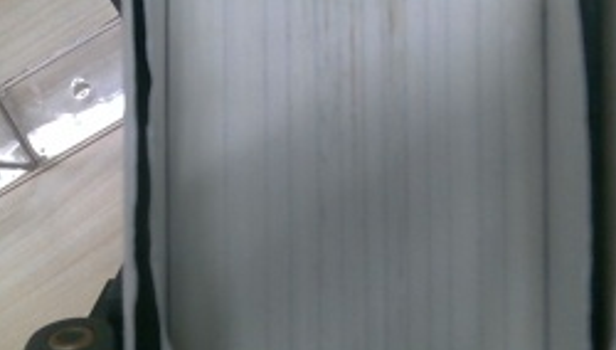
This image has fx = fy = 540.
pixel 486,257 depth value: 7 cm
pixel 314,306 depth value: 6 cm
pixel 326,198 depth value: 7 cm
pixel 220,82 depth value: 7 cm
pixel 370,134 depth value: 7 cm
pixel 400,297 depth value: 7 cm
